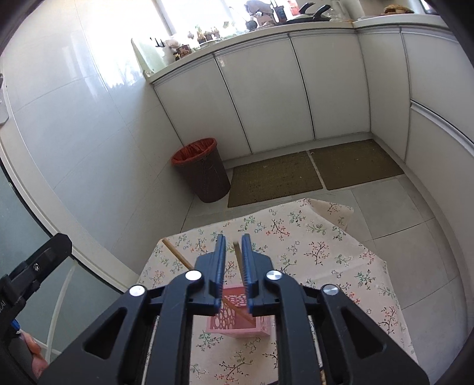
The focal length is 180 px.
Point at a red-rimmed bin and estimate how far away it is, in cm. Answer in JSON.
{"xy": [200, 163], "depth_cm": 86.1}
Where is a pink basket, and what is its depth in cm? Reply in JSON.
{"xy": [227, 324], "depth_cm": 24.7}
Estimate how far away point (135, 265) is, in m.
0.604
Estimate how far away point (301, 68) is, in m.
0.718
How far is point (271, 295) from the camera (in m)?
0.069
